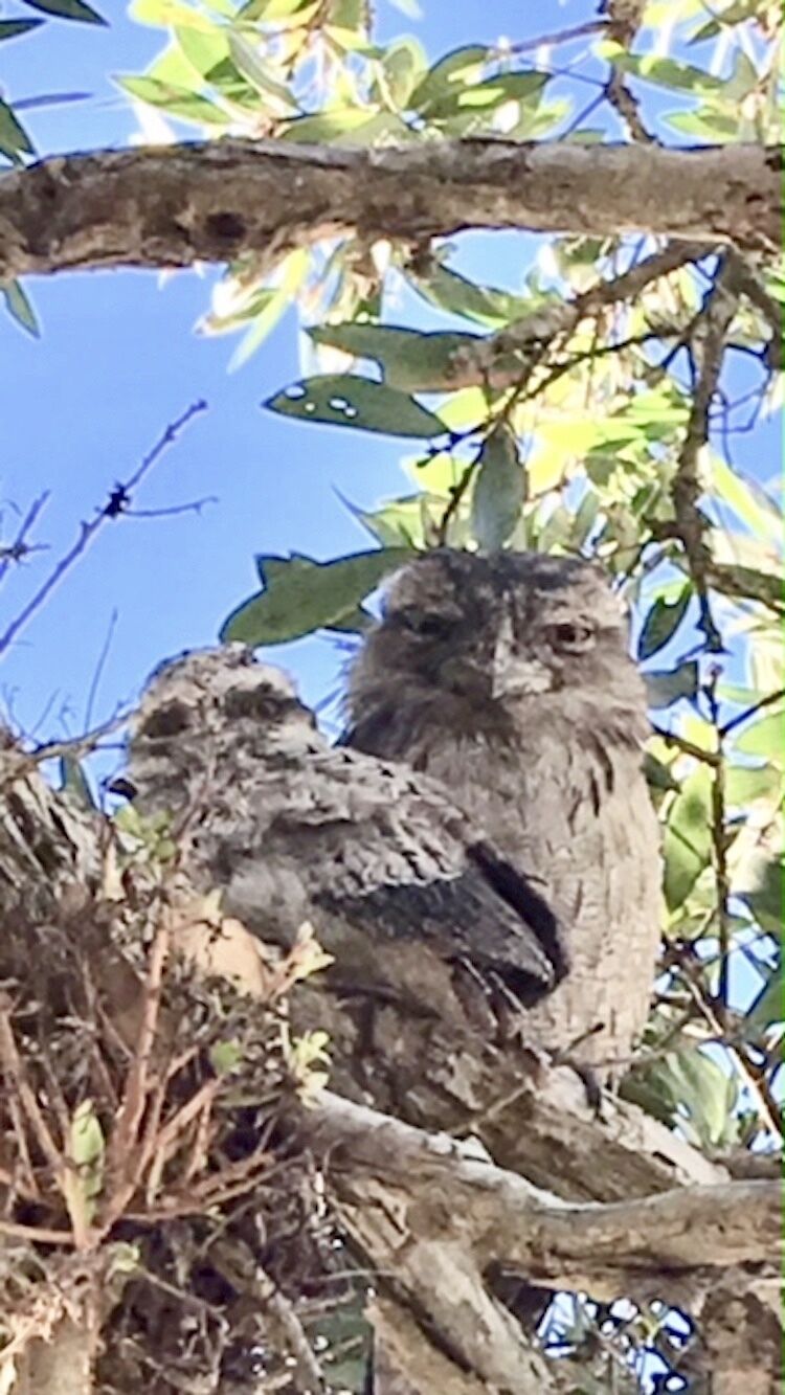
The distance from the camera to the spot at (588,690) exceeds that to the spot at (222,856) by thirty centimetres.
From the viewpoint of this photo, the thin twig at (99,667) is one hundred fifty-one centimetres away.
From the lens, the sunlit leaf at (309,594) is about one hundred eighty-four centimetres away.
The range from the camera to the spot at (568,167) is one hundred fifty centimetres.
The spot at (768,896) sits one hundred eighty-five centimetres from the camera.
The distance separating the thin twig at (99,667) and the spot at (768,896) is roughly forty-five centimetres.
